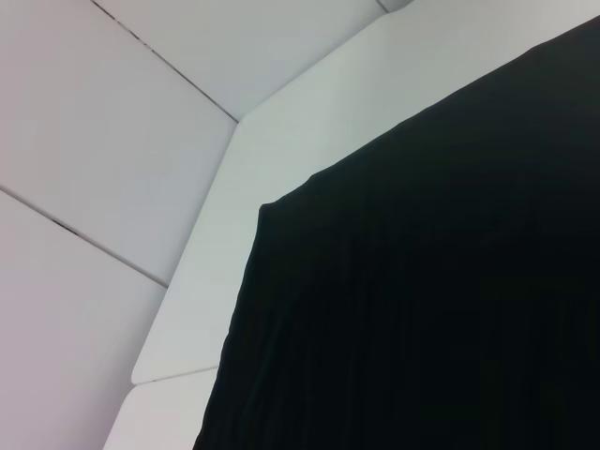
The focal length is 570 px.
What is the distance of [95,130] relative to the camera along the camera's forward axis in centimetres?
91.9

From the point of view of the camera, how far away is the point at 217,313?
75.3 centimetres

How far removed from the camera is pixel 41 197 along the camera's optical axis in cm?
84.0

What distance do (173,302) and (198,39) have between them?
449 mm

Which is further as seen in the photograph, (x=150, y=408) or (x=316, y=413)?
(x=150, y=408)

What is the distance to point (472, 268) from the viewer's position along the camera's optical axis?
46.2 centimetres

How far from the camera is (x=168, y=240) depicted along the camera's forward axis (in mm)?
966

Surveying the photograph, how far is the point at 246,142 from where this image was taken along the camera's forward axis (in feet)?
3.38

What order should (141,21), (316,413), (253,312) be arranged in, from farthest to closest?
(141,21)
(253,312)
(316,413)

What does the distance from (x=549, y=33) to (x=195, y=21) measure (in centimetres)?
59.2

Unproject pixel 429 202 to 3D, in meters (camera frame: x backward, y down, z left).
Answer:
(-0.548, -0.024, -0.120)

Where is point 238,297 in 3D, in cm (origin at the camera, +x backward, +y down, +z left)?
(-72.7, 9.0, 8.6)

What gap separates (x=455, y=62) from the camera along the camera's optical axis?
0.66 metres

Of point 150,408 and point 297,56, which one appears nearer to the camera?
point 150,408

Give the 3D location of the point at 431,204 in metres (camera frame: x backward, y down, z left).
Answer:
(-0.543, -0.021, -0.121)

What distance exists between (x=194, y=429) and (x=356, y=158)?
0.37m

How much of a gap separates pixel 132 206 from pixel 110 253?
0.09 meters

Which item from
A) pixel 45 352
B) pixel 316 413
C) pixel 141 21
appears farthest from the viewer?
pixel 141 21

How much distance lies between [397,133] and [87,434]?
0.59 m

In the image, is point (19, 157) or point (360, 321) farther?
point (19, 157)

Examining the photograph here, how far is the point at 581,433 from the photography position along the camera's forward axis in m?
0.33

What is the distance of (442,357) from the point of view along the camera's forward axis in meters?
0.44

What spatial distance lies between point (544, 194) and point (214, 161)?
0.72 meters
